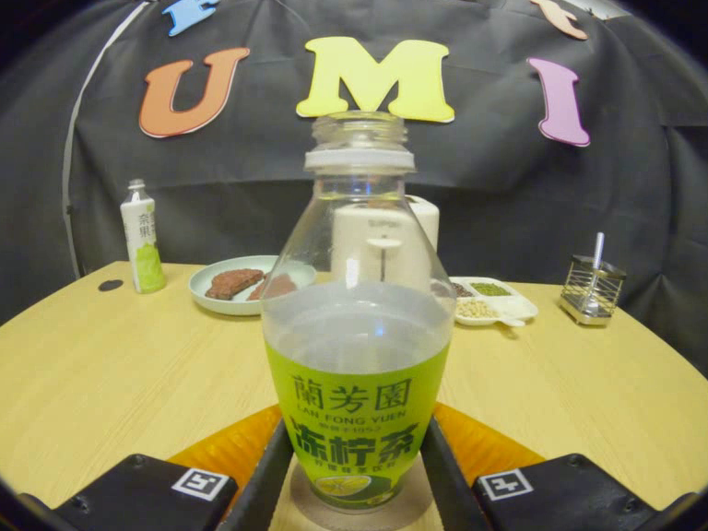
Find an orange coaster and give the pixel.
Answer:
(363, 520)

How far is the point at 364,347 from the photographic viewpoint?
0.08 metres

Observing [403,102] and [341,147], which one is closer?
[341,147]

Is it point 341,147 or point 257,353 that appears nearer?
point 341,147

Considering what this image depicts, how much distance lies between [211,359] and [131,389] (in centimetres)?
10.0

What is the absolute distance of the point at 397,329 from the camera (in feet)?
0.26

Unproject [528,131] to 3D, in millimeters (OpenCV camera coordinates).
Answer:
(391, -363, 521)

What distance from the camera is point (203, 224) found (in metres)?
0.60

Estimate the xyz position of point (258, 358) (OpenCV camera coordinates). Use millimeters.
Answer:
(-100, 109, 284)

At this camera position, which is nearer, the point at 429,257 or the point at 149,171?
the point at 429,257

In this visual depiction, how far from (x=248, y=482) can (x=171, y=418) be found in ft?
0.55

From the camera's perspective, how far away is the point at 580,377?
0.23 metres

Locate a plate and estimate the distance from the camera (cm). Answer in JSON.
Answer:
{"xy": [227, 307], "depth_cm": 35.1}

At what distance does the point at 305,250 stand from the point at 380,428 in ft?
0.23

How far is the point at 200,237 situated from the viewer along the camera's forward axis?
613 millimetres

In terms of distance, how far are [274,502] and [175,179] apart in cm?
71.5

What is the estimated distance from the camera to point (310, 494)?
0.412 feet

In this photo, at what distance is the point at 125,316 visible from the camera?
345mm

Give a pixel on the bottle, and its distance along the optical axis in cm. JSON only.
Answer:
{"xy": [358, 319], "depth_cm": 7.9}

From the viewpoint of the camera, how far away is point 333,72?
507 mm
